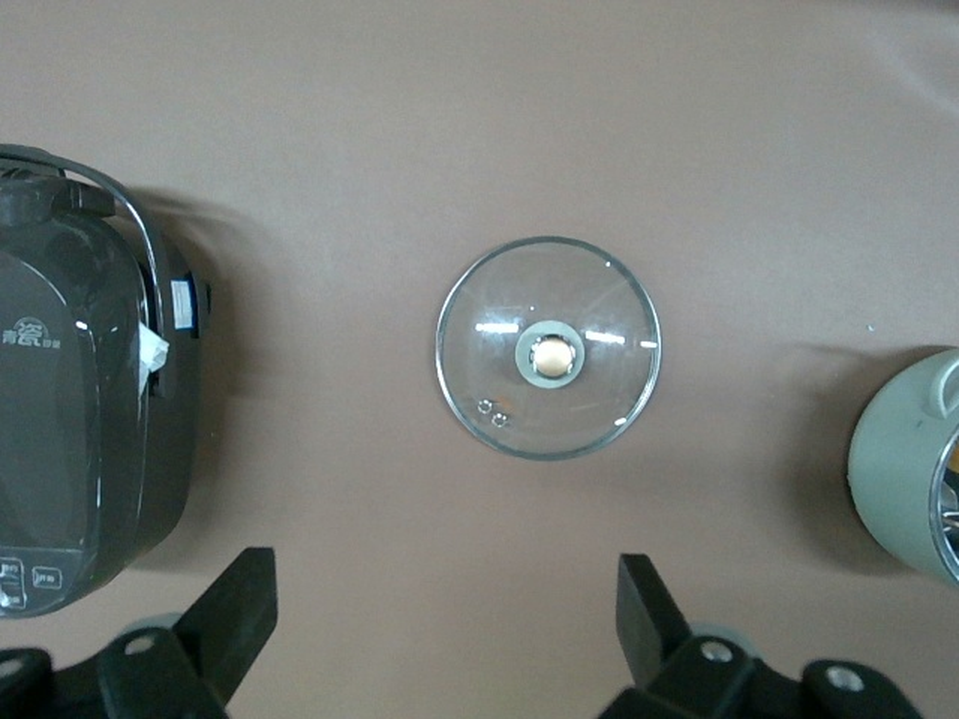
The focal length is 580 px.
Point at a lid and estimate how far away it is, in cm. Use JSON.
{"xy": [547, 348], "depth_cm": 57.6}
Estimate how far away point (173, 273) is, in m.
0.519
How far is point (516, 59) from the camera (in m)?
0.597
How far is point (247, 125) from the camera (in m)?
0.604
